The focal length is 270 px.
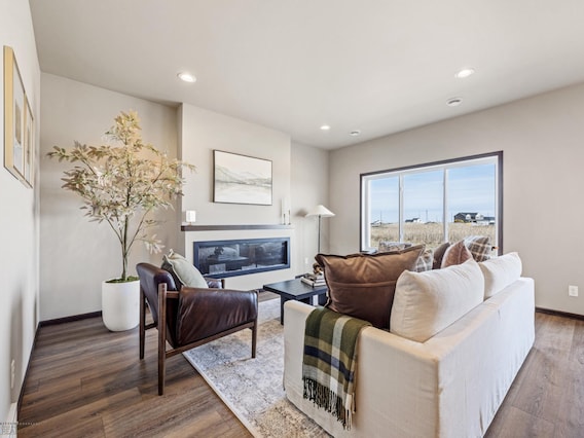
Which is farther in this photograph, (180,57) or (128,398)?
(180,57)

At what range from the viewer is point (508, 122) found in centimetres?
335

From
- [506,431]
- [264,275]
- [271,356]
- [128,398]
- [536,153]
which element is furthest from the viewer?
[264,275]

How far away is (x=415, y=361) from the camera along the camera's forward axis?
1008 millimetres

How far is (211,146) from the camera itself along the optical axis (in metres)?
3.83

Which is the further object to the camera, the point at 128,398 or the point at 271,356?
the point at 271,356

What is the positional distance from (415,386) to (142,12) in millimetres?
2864

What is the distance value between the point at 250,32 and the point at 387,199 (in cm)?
365

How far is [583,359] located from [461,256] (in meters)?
1.26

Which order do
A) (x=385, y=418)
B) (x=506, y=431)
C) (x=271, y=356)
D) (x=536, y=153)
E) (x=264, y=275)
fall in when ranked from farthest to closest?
(x=264, y=275)
(x=536, y=153)
(x=271, y=356)
(x=506, y=431)
(x=385, y=418)

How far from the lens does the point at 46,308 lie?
2.97 meters

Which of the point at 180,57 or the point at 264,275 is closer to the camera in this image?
the point at 180,57

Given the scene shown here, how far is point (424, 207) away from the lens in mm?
4387

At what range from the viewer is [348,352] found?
121 cm

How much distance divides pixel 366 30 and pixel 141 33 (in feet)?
5.98

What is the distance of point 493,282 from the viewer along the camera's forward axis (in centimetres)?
168

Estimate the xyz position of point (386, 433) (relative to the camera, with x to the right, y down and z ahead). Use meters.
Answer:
(0.39, 0.89, 1.10)

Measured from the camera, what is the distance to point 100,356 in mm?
2312

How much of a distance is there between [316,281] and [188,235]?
1758mm

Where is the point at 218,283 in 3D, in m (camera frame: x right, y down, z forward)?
(-0.70, 0.62, 2.66)

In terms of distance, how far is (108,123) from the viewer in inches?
130

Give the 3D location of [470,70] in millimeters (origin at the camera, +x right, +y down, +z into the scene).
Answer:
(1796, -1491, 2630)

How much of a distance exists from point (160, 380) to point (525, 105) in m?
4.67
